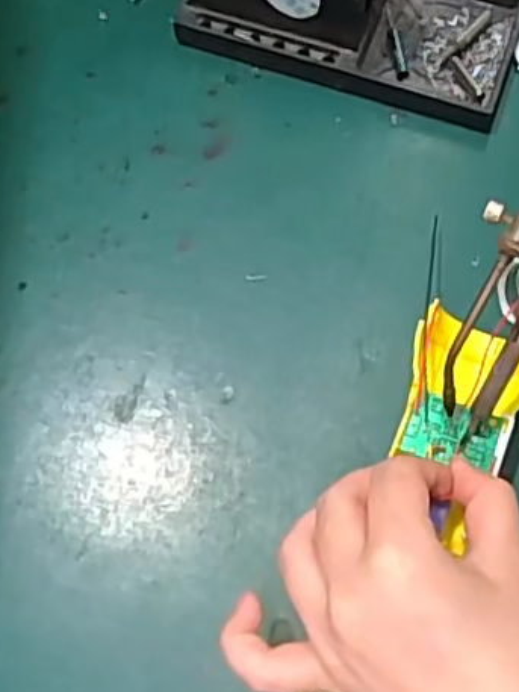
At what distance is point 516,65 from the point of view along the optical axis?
418 millimetres

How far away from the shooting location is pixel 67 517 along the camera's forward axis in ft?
1.220

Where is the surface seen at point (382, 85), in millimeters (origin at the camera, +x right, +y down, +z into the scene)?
(58, -122, 408)

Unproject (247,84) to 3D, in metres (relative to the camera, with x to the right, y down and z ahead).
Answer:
(-0.006, -0.128, 0.431)

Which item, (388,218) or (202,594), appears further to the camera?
(388,218)

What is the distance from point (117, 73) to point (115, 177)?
57 millimetres

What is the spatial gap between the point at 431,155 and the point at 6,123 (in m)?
0.203

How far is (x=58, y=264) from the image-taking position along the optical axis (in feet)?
1.334

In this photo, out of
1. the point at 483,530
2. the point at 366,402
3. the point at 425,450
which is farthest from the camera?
the point at 366,402

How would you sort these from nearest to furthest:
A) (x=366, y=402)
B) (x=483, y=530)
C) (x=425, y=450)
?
(x=483, y=530) < (x=425, y=450) < (x=366, y=402)

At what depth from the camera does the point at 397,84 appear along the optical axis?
416 millimetres

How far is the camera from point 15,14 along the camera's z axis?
45.6 cm

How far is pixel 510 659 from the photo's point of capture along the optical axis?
0.261 m

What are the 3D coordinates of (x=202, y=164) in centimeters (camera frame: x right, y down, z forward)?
(-2.6, -8.5, 41.7)

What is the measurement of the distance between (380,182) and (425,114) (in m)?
0.040

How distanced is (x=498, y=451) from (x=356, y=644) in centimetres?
10.4

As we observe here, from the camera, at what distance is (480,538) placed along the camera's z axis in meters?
0.298

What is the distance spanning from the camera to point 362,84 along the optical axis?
0.412 m

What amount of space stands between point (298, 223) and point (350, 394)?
0.275 feet

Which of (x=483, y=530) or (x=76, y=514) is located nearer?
(x=483, y=530)

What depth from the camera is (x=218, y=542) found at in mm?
362

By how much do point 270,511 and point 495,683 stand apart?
0.127 metres

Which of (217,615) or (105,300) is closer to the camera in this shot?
(217,615)
